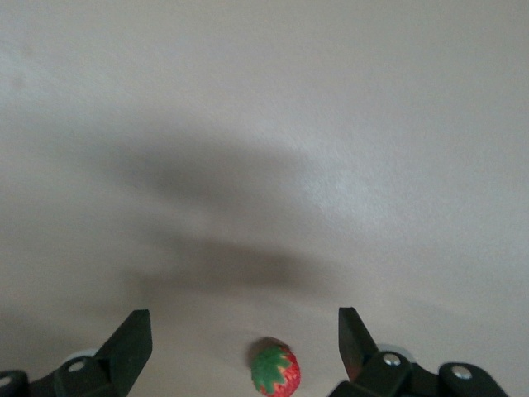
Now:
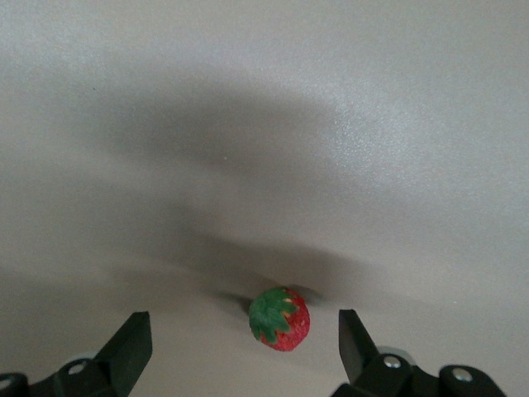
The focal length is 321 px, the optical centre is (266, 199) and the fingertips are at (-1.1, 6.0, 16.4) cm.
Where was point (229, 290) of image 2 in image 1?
[231, 338]
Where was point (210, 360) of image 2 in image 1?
out of view
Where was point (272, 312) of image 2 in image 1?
[271, 367]
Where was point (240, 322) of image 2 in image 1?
[243, 374]
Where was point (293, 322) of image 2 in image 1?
[287, 375]
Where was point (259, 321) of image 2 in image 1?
[260, 374]
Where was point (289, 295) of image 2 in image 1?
[284, 352]
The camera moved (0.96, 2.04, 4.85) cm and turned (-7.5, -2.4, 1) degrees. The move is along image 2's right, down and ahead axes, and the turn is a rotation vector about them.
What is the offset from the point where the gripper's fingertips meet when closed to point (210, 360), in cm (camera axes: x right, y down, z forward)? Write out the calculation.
Same point in image 1: out of view, so can't triangulate
Estimated depth ≈ 18.8 cm
Right of the camera = (x - centre x) × depth / focal length = (210 - 266) × 18.8 / 321 = -3.3 cm
Down from the camera = (y - centre y) × depth / focal length = (360 - 199) × 18.8 / 321 = 9.4 cm
Offset = (right, down, depth) - fingertips = (-3.3, 9.4, 18.8) - (-1.1, 6.0, 16.4) = (-2.2, 3.4, 2.4) cm
Between the fingers? no
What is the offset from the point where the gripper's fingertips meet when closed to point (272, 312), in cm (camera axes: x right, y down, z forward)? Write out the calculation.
Same point in image 1: (271, 367)
Lens distortion: small
Without the rotation = (271, 367) rotated by (7.5, 2.4, -1) degrees = (286, 317)
Parallax in x = 286 - 272 = 14 px
Pixels from centre = 286 - 266 = 20 px
Depth = (focal length × move right - pixels from centre × move ahead) / parallax = (321 × 0.96 - 20 × 4.85) / 14 = (308.16 - 97) / 14 = 211.16 / 14 = 15.1 cm
Right of the camera = (x - centre x) × depth / focal length = (272 - 266) × 15.1 / 321 = 0.3 cm
Down from the camera = (y - centre y) × depth / focal length = (312 - 199) × 15.1 / 321 = 5.3 cm
Offset = (right, down, depth) - fingertips = (0.3, 5.3, 15.1) - (-1.1, 6.0, 16.4) = (1.4, -0.7, -1.3) cm
Between the fingers? yes
